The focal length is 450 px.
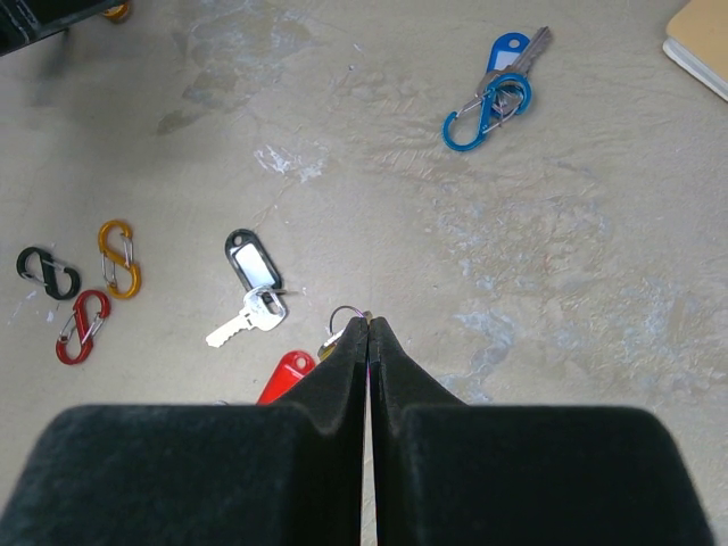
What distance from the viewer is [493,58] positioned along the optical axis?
0.247 meters

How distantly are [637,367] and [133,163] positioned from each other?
1.048 feet

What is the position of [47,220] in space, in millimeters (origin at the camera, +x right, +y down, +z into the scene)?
(-221, -40, 300)

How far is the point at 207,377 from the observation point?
265 millimetres

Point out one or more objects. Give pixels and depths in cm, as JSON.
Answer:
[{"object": "blue clip", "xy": [489, 108], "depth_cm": 23.8}, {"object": "black-and-white tag", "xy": [253, 259], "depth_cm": 26.4}, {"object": "red tag", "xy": [284, 375], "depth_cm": 25.3}]

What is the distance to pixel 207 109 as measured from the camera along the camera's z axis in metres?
0.283

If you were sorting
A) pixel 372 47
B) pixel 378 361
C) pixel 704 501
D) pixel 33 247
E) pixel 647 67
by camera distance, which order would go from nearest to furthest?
pixel 378 361
pixel 704 501
pixel 647 67
pixel 372 47
pixel 33 247

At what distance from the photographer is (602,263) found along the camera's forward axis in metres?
0.227

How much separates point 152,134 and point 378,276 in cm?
17.8

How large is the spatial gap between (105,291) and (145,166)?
0.085m

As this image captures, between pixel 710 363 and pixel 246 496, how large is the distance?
0.252 meters

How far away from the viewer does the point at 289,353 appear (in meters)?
0.255

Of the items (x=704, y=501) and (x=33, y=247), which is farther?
(x=33, y=247)

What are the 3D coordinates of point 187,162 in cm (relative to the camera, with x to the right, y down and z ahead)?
(-11.7, -7.4, 28.2)

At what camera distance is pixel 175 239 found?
0.278 m

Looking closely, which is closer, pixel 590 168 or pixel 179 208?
pixel 590 168

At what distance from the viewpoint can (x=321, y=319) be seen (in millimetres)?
254

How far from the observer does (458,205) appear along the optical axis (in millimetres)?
245
